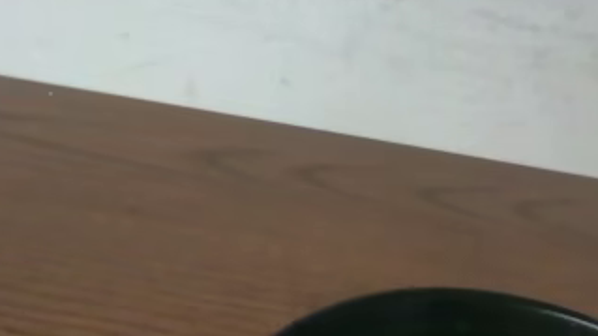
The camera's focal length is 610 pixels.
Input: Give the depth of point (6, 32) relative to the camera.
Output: 22.5 inches.
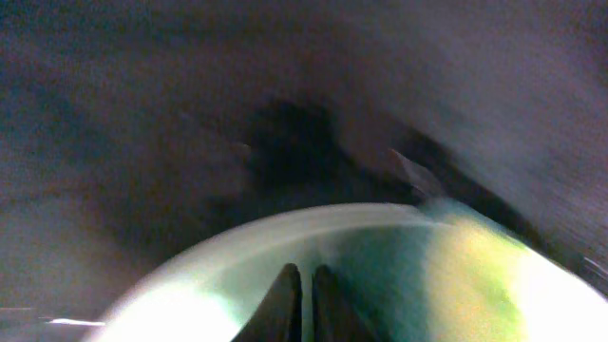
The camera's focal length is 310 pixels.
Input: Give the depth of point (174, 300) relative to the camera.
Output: 4.2 inches.
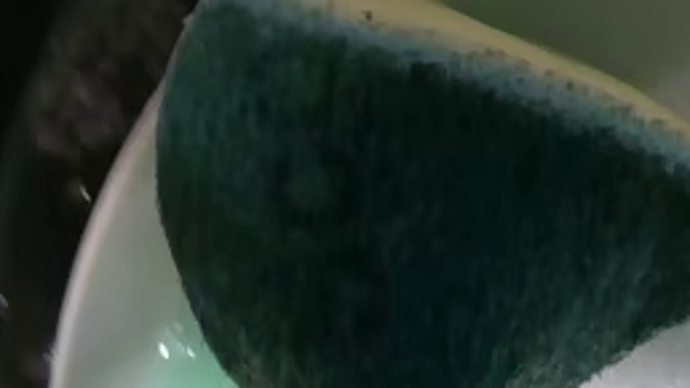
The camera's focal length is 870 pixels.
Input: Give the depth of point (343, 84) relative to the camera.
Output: 3.1 inches.
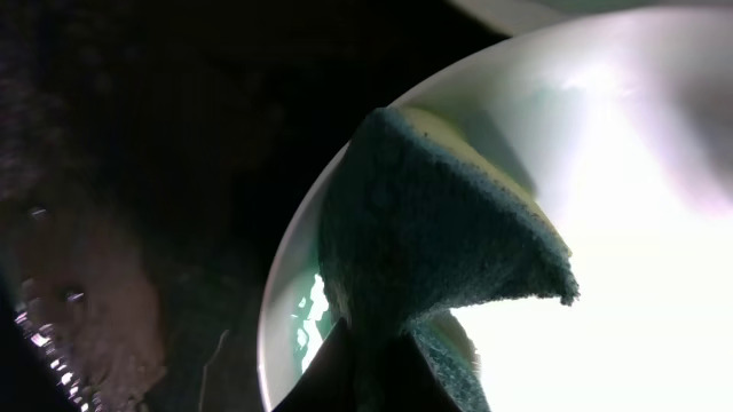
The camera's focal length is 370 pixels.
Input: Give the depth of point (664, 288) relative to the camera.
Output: 4.8 inches.
